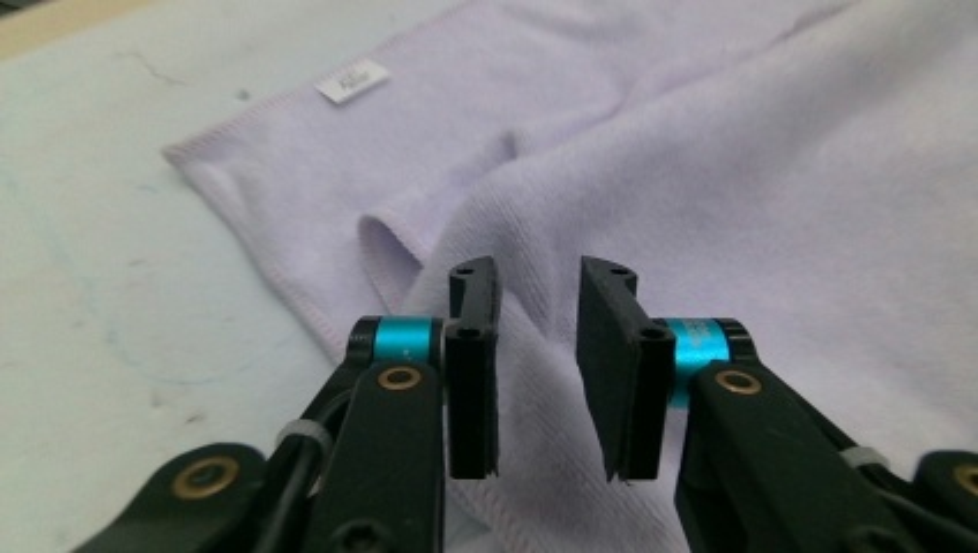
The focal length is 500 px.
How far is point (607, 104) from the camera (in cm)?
22.0
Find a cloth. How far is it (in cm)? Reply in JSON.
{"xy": [725, 144], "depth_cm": 18.3}
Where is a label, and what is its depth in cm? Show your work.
Location: (351, 81)
Edge pixels: (326, 95), (379, 67)
Size in pixels = sqrt((379 - 326)**2 + (95 - 67)**2) = 60 px
True size ~ 2.8 cm
Depth = focal length * true size / size in pixels = 500 * 2.8 / 60 = 23.3 cm
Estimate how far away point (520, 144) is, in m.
0.204
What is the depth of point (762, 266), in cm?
17.9
